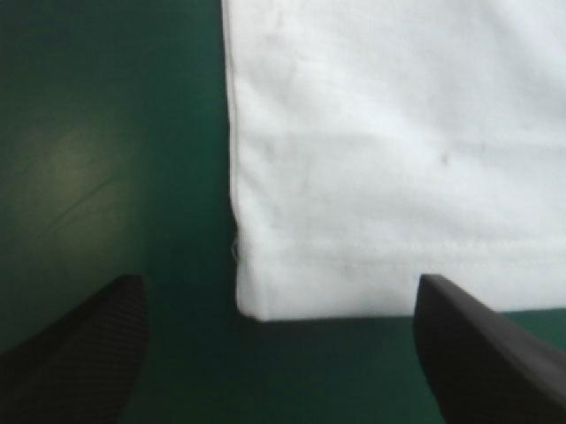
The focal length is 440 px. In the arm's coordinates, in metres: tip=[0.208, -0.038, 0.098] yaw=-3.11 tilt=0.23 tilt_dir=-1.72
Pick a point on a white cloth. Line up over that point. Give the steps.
White cloth: pixel (350, 156)
Where the gripper would land: (280, 275)
Offset right in the image ≈ 0.024 m
Offset up in the image ≈ 0.038 m
Image right, in the arm's axes = (cos(yaw), sin(yaw)) = (cos(-3.11), sin(-3.11)) = (-1.000, -0.032)
Image up, in the arm's axes = (-sin(yaw), cos(yaw)) = (0.032, -1.000)
Move = offset right · image right + offset up · image up = 0.024 · (-1.000, -0.032) + 0.038 · (0.032, -1.000) = (-0.023, -0.039) m
Target = tip + move = (0.208, -0.038) + (-0.023, -0.039) = (0.185, -0.077) m
Length of the move = √((-0.023)² + (-0.039)²) = 0.045 m
Lined up already (within 0.02 m)? 0.045 ≥ 0.02, so no
